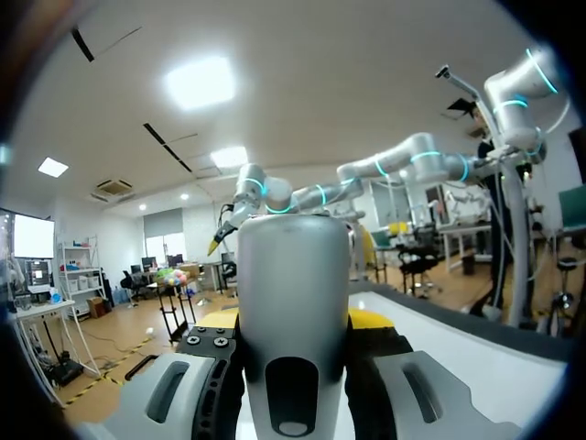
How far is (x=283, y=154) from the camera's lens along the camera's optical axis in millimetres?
3523

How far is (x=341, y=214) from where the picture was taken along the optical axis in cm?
205.8

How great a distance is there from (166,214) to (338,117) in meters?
4.836

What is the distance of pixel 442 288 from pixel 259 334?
113.69 inches

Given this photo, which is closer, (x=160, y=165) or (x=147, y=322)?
(x=147, y=322)

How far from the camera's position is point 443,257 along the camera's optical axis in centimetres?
348.8

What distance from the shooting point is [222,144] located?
2.693 m

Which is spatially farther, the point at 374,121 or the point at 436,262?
the point at 374,121

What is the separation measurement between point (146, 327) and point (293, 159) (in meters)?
4.075

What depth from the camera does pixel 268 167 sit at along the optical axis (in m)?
3.994

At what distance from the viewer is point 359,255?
2.290 meters

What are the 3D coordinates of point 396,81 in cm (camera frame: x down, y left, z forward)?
(-178.6, -121.7, 164.4)

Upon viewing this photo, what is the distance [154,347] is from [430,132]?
222.60 inches

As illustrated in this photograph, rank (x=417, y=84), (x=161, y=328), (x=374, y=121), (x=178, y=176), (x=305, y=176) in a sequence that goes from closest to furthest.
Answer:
(x=417, y=84), (x=161, y=328), (x=374, y=121), (x=178, y=176), (x=305, y=176)

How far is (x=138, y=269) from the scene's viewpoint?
3989mm

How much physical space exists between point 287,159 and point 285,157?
0.111 metres

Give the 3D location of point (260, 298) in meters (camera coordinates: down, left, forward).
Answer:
(0.029, 0.015, 0.073)

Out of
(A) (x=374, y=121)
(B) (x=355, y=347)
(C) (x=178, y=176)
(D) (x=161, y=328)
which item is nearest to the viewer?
(B) (x=355, y=347)

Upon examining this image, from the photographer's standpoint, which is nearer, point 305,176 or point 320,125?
point 320,125

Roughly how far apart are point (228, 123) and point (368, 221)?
408.8 centimetres

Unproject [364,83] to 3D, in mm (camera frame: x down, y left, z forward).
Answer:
(-1713, -805, 1761)

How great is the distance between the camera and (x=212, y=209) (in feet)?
15.428

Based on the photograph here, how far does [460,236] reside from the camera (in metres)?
2.659
